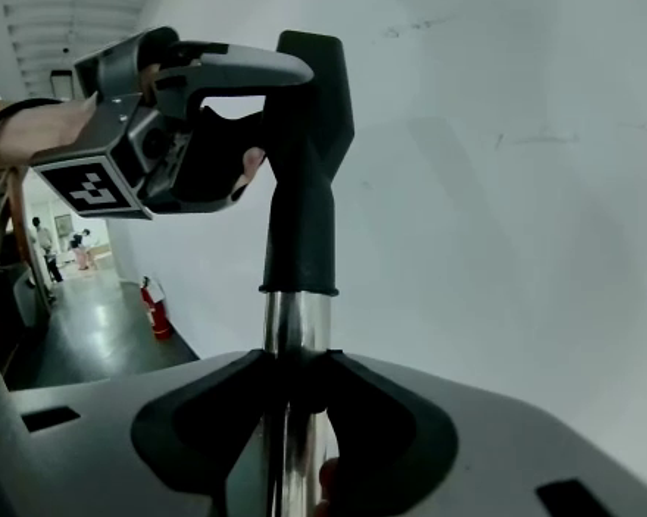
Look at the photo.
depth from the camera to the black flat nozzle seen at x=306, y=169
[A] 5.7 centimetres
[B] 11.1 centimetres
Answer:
B
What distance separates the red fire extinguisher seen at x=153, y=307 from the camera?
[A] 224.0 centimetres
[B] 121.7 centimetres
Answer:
B
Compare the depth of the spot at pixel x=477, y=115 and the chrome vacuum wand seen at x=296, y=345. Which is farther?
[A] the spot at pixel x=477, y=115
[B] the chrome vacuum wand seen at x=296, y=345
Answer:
A
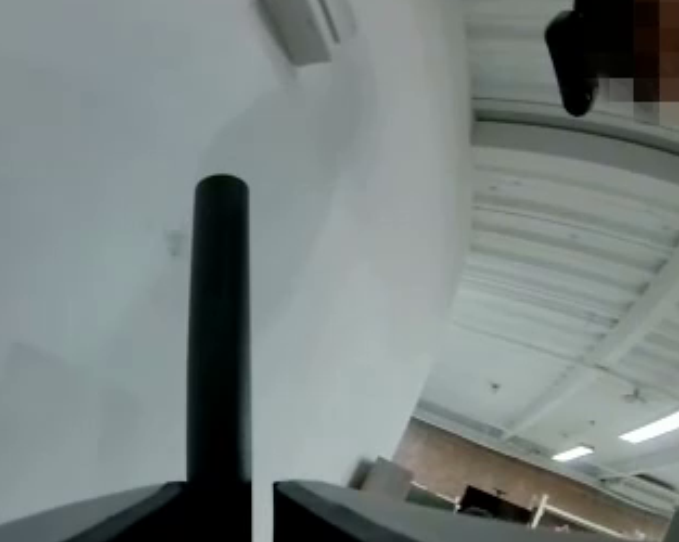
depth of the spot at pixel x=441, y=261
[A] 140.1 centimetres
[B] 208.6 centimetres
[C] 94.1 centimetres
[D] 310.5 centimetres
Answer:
A
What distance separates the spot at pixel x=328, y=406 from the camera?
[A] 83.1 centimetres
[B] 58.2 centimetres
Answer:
B
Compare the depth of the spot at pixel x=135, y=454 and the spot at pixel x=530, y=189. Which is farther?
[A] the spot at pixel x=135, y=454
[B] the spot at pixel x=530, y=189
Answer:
B
